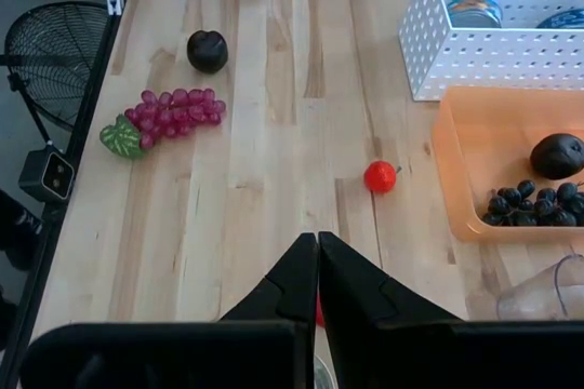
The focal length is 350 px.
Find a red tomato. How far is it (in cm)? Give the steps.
Pixel: (380, 174)
Opposite edges: (364, 173), (395, 179)
Size in pixels = sqrt((395 - 364)^2 + (179 - 173)^2) = 32 px
Real size: about 3.6 cm
Distance = focal length * real size / size in pixels = 350 * 3.6 / 32 = 39.4 cm
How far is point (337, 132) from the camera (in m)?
0.47
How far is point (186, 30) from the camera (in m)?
0.55
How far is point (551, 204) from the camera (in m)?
0.36
